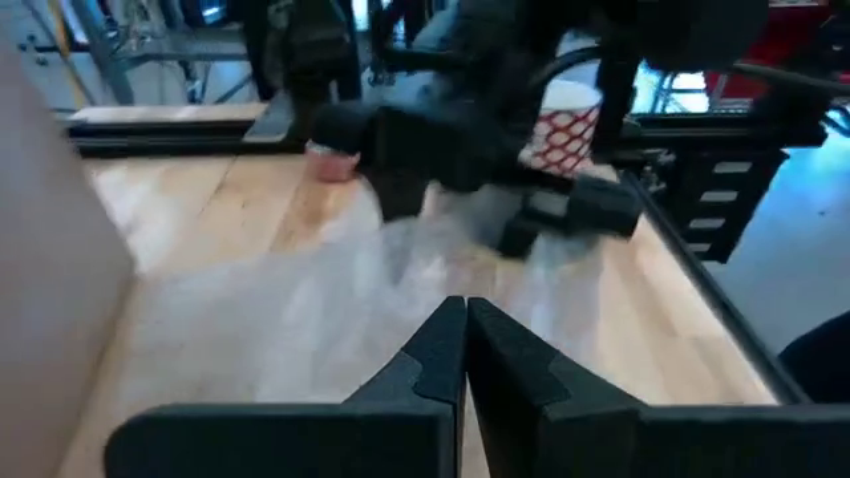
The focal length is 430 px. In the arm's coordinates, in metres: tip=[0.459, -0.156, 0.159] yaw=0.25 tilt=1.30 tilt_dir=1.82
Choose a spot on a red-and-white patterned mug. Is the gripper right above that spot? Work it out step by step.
Red-and-white patterned mug: at (565, 133)
Where the gripper would land: below the picture
Error right in the picture ≈ 0.114 m
Error up in the picture ≈ 0.298 m
Picture right, in the arm's axes = (cos(yaw), sin(yaw)) = (cos(0.25), sin(0.25)) = (0.969, 0.247)
Picture up, in the arm's axes = (-sin(yaw), cos(yaw)) = (-0.247, 0.969)
Move = error right * picture right + error up * picture up = 0.114 * (0.969, 0.247) + 0.298 * (-0.247, 0.969) = (0.037, 0.317) m
Goal = tip + move = (0.459, -0.156) + (0.037, 0.317) = (0.496, 0.161) m
Length of the move = sqrt(0.037^2 + 0.317^2) = 0.319 m
Lined up (within 0.02 m)? 0.319 >= 0.02, so no
